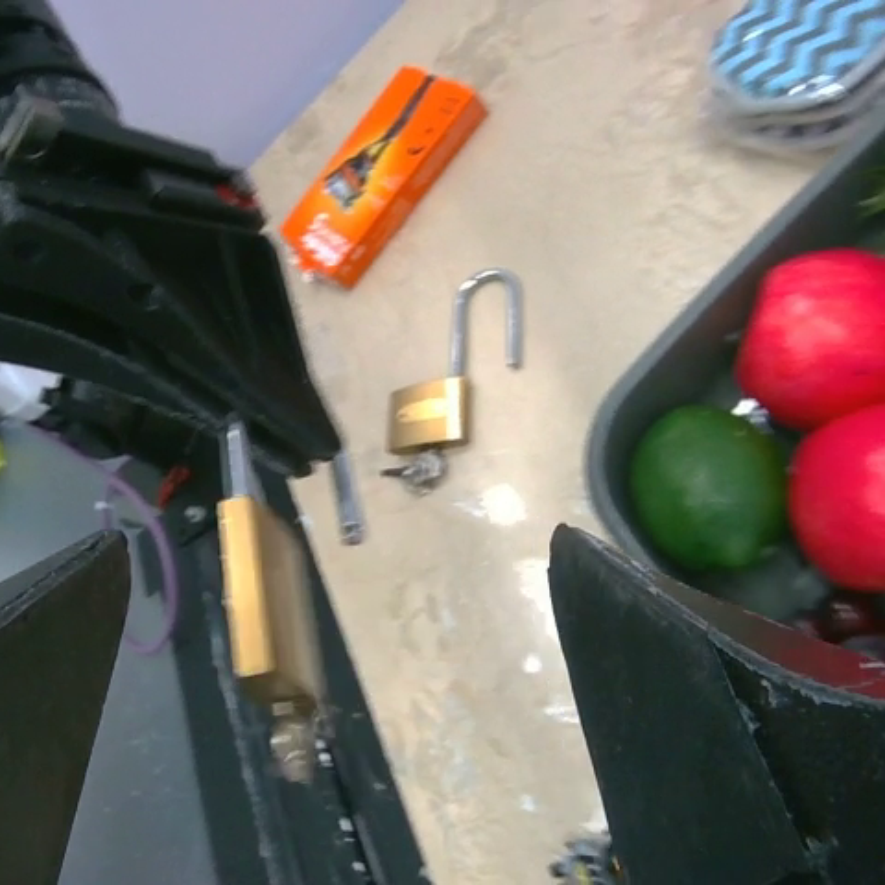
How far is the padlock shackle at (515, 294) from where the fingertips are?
Approx. 14.8 in.

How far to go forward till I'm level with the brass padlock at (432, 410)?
Approx. 9.7 in.

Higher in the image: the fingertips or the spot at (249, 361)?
The spot at (249, 361).

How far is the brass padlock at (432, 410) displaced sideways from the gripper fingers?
Right 2.4 in.

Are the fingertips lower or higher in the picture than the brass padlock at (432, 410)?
Lower.

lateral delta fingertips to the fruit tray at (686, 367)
Right 6.7 in.

